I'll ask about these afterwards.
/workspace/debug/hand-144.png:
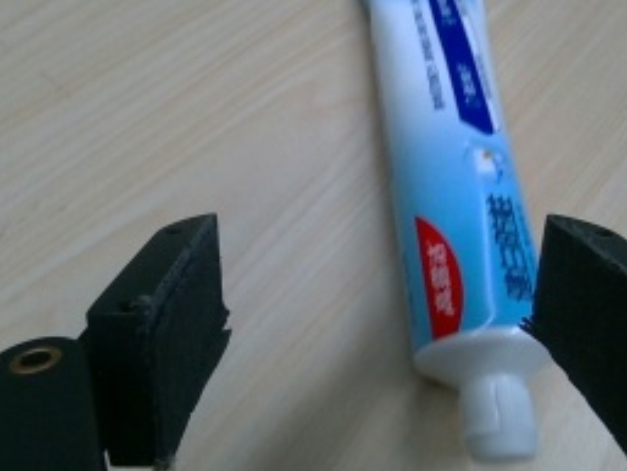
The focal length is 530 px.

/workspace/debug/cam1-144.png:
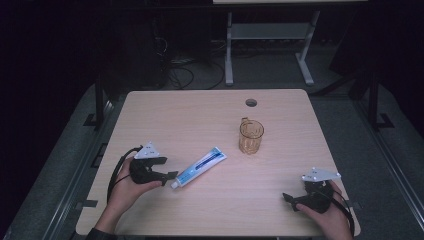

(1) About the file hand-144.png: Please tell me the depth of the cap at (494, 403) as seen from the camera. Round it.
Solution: 5 inches
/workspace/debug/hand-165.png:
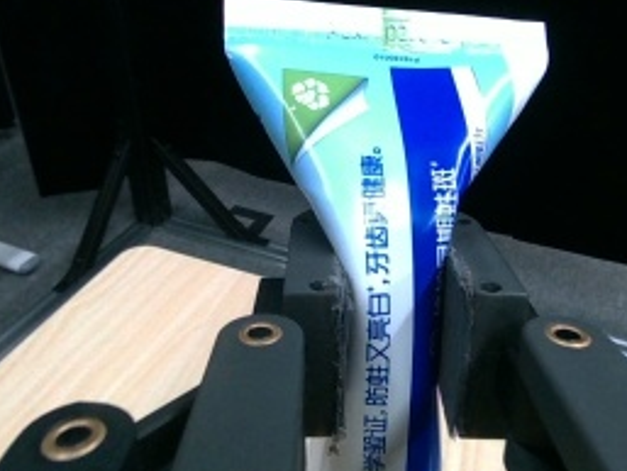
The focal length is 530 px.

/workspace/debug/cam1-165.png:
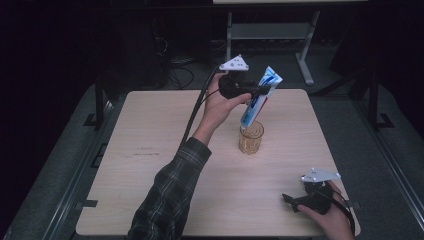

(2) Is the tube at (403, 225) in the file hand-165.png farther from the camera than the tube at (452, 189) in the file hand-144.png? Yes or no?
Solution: No
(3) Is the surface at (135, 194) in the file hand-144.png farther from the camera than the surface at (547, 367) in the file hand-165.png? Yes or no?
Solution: Yes
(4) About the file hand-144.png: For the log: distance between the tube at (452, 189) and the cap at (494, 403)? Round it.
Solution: 2 inches
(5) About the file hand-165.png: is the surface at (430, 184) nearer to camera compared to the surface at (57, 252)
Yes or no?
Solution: Yes
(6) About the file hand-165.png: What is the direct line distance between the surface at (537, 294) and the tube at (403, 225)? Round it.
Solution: 60 inches
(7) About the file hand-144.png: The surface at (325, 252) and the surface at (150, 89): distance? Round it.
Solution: 4 inches
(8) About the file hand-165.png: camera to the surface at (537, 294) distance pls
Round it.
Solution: 58 inches
